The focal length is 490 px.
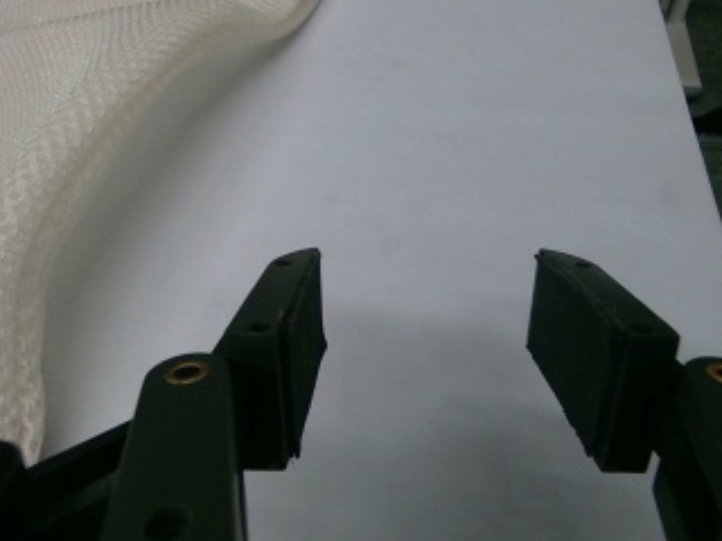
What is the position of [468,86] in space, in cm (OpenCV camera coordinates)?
(4.7, -8.0, 21.0)

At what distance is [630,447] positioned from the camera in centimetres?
7.3

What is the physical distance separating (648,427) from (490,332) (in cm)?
6.6

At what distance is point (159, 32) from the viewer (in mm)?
197

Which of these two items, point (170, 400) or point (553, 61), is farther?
point (553, 61)

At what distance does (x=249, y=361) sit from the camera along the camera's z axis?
0.244 feet

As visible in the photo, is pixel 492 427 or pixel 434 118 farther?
pixel 434 118

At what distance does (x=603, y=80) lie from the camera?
0.656 ft

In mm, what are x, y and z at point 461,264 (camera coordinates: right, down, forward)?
(32, -2, 153)

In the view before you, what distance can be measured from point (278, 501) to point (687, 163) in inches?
6.68

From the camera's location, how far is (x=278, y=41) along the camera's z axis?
25.6 cm

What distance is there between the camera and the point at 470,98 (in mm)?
205

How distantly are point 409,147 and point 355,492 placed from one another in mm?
127

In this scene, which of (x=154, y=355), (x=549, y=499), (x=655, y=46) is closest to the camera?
(x=549, y=499)

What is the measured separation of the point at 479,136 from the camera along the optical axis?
0.19 m

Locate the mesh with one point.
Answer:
(32, 170)

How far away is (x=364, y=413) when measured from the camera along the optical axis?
129mm

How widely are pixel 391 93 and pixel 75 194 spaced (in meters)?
0.13
